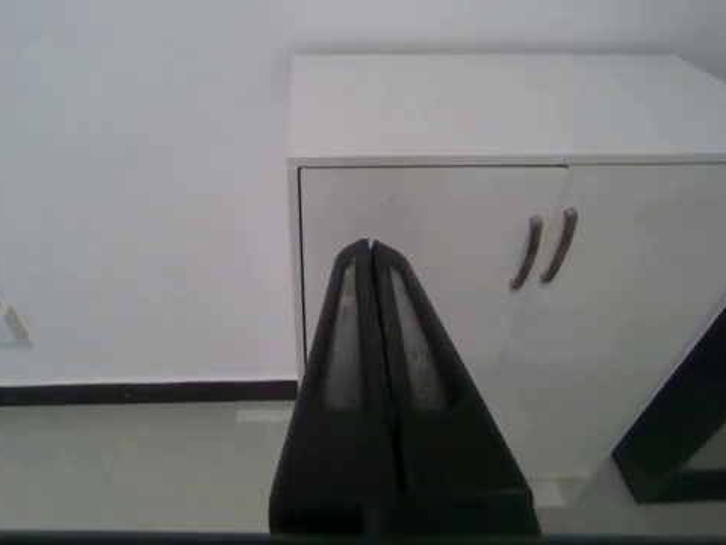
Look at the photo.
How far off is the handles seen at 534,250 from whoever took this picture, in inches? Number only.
18.6

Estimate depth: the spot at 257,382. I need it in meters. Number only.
0.988

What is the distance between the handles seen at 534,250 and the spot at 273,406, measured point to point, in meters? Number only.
0.714

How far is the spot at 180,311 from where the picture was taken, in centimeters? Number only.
84.8

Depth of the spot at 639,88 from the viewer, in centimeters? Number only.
54.7

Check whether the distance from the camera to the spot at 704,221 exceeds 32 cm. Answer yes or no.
Yes

